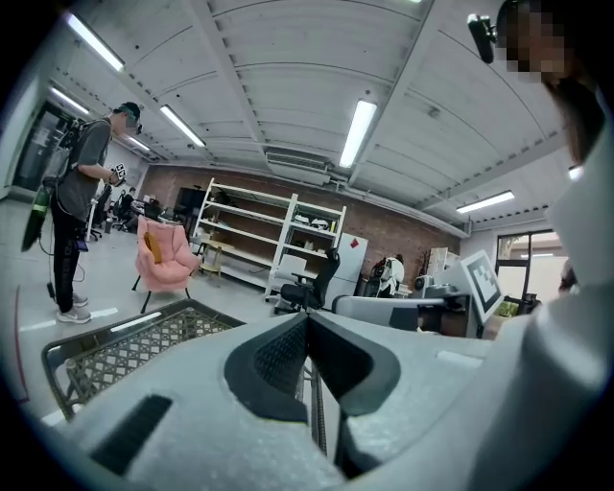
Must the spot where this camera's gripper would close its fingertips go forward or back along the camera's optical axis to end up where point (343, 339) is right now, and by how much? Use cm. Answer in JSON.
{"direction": "back", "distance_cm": 2.5}

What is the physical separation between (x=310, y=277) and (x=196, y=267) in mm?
1810

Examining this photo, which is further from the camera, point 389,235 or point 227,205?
point 389,235

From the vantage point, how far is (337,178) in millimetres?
3067

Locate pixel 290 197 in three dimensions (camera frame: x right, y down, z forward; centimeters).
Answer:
(-42.4, -113.1, 352.9)

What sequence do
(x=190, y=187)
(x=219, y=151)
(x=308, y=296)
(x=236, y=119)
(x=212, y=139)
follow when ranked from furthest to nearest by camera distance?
(x=190, y=187) > (x=219, y=151) > (x=212, y=139) > (x=236, y=119) > (x=308, y=296)

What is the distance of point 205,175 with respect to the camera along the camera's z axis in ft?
12.14

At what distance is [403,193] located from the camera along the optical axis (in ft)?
10.16

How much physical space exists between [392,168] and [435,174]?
82.2 centimetres

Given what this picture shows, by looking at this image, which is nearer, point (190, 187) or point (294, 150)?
point (294, 150)

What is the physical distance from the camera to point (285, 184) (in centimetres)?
356.1

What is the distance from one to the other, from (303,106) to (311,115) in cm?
18.3

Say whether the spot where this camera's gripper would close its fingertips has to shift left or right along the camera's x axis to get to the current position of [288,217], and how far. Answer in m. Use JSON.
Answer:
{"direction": "left", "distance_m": 0.370}

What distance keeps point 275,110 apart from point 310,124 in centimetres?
59.2

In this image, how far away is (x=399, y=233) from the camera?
337.2 centimetres

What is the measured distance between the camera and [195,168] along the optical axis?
12.266 ft

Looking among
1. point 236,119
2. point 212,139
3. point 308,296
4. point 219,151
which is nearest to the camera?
point 308,296

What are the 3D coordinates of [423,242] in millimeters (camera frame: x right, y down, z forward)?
(3158, -1, 3334)

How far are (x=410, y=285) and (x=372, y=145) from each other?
3420 mm

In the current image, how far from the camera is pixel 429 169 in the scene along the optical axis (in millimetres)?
2001

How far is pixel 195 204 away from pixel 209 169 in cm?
136.1

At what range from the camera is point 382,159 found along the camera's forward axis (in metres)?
2.28

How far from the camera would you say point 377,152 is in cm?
217.0

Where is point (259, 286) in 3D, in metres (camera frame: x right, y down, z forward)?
(-1.041, 0.966, 3.020)

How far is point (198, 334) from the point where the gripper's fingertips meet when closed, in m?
0.56

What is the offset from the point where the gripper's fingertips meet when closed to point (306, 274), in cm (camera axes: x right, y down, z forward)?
(-2.1, 60.8, 278.8)
